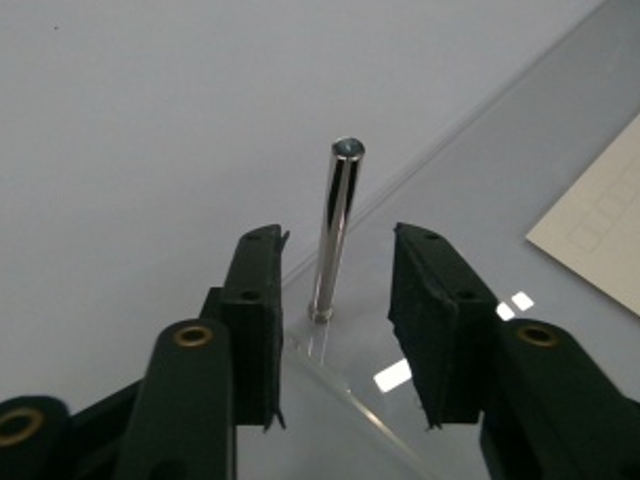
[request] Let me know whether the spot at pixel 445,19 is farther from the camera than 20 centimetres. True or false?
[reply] true
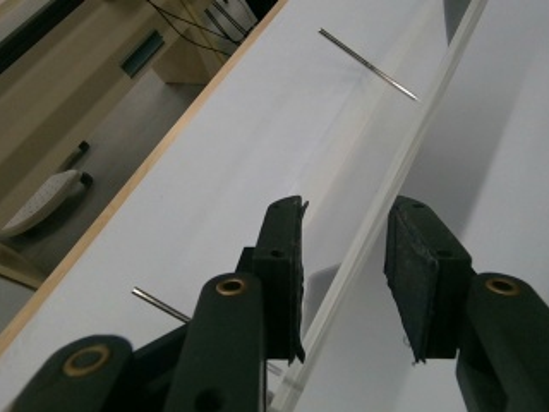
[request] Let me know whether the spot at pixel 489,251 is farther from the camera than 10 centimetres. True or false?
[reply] true
